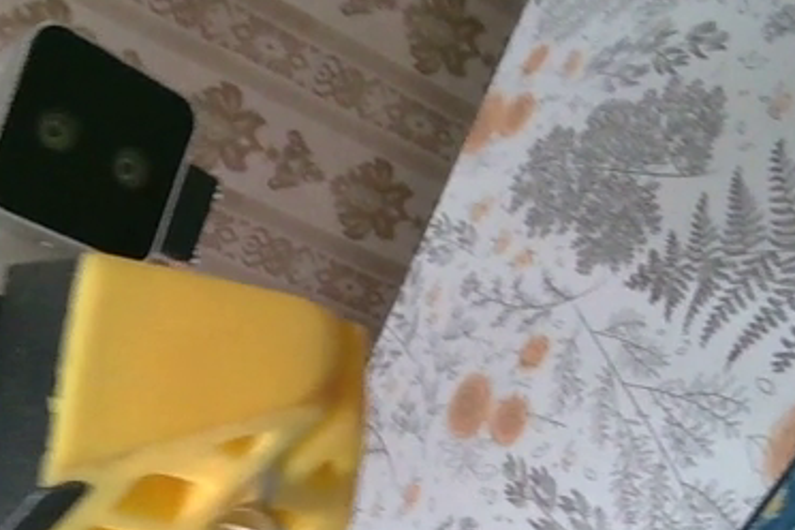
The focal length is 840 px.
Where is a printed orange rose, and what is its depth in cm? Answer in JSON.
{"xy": [469, 409], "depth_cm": 49.3}
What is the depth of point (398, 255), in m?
0.698
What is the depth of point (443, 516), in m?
0.481
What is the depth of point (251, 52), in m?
0.624
